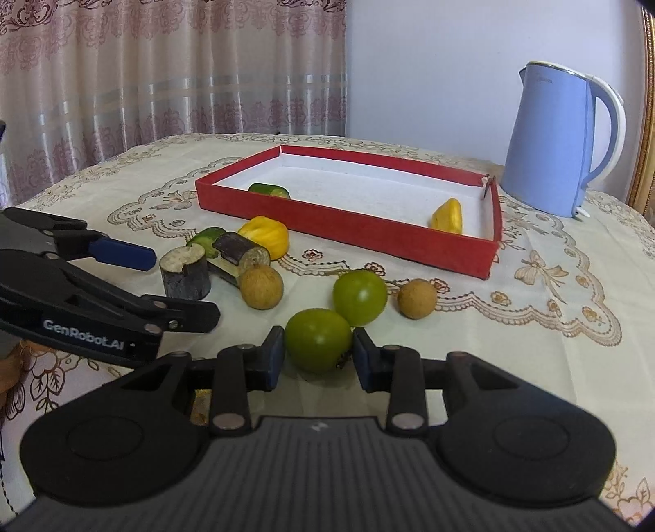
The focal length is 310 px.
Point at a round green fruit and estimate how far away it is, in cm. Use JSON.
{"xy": [317, 335], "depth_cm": 12.9}
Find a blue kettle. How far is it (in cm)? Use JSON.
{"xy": [549, 174], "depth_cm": 34.4}
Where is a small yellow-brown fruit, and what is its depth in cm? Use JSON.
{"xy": [417, 298], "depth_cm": 18.3}
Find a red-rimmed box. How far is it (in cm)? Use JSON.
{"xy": [326, 176], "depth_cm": 41.8}
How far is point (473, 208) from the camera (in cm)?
33.6
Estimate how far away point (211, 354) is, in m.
0.165
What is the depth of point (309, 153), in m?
0.442
